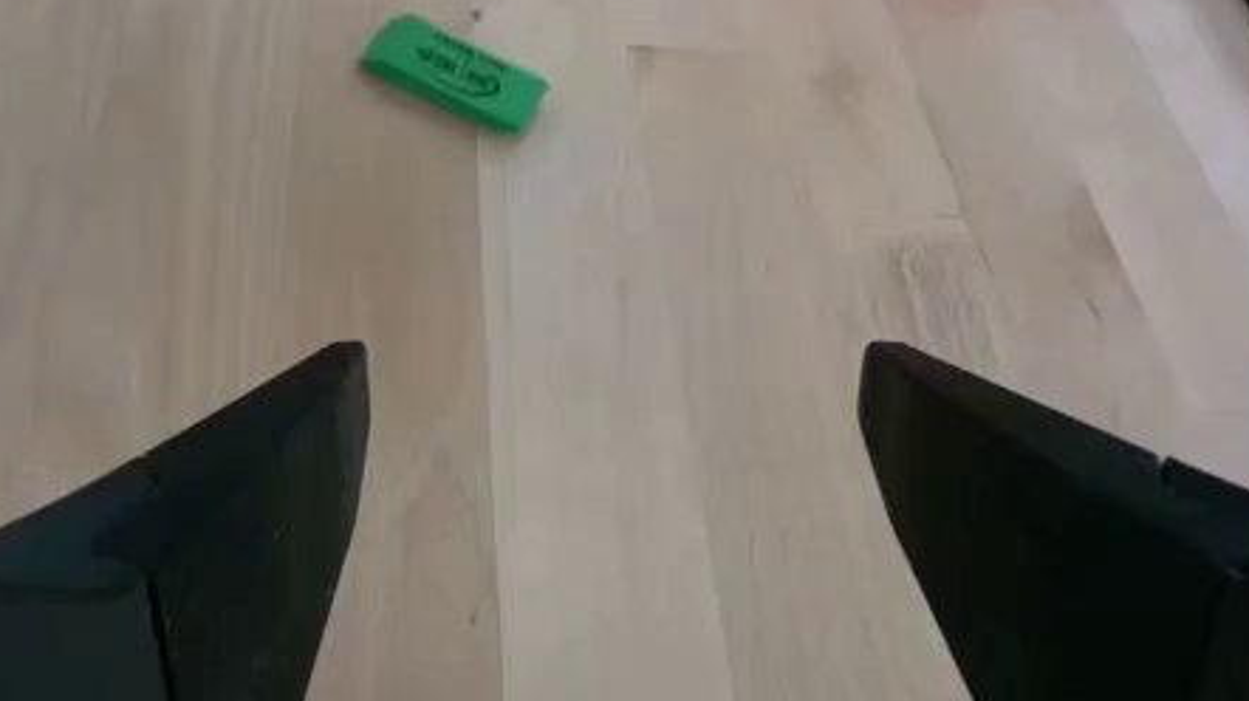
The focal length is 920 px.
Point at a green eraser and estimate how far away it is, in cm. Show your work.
Position in the image: (416, 57)
Edge pixels: (376, 36), (531, 112)
Size in the image = √((531 - 376)² + (112 - 36)²) = 173 px
True size ≈ 4.7 cm
Distance = focal length × true size / size in the image = 920 × 4.7 / 173 = 25.0 cm
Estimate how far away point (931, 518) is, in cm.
9.1
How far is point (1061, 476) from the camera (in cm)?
7.2
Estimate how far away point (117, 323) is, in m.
0.196
